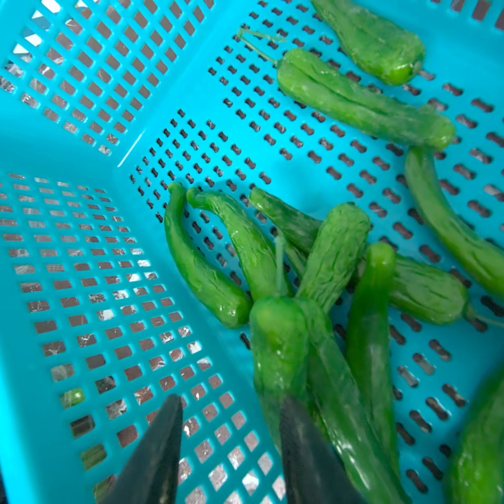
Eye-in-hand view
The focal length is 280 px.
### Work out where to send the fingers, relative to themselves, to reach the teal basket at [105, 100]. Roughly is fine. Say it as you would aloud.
Left ten centimetres, then up nine centimetres, then forward eighteen centimetres.

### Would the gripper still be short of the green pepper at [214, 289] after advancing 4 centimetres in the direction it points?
Yes.

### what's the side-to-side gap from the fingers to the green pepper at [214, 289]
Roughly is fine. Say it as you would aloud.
Left one centimetre.

